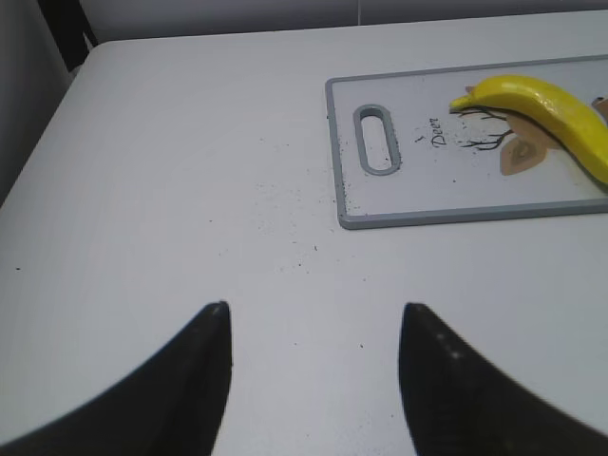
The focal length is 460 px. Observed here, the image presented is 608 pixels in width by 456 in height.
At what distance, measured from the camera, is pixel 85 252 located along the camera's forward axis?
0.423 metres

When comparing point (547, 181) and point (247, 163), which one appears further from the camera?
point (247, 163)

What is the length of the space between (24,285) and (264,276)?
0.207 m

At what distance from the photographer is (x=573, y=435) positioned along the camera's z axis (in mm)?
65

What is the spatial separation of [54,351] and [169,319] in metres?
0.088

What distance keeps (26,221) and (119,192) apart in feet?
0.290

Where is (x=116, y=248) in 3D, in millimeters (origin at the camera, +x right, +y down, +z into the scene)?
(-172, 31, 423)

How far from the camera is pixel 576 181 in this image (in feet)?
1.420

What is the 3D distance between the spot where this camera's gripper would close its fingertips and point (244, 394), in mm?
237

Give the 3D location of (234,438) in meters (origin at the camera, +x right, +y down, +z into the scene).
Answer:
(-0.049, 0.150, 0.313)

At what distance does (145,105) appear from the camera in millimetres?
557

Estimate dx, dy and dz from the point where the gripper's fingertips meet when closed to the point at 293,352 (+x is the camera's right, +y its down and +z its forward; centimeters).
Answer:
(-1.3, 7.1, 22.9)

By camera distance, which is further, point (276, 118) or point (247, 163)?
point (276, 118)

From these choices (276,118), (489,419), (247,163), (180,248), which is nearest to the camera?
(489,419)

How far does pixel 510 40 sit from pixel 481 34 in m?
0.037

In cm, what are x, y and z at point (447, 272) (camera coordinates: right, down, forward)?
(11.6, 4.8, 38.4)

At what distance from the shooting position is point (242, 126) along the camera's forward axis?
0.521 metres

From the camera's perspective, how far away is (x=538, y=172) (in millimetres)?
442

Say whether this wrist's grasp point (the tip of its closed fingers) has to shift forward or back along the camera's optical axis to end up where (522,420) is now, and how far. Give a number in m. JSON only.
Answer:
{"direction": "back", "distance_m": 0.051}

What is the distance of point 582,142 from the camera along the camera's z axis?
1.419 feet

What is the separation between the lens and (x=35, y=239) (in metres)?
0.436

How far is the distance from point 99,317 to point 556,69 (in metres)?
0.545

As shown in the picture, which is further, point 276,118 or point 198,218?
point 276,118

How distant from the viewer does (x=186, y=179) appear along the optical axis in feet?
1.555

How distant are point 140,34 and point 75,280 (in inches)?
16.84

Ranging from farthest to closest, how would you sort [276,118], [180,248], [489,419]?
[276,118], [180,248], [489,419]

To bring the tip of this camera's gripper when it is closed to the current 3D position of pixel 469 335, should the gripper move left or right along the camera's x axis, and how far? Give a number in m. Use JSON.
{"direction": "right", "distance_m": 0.119}
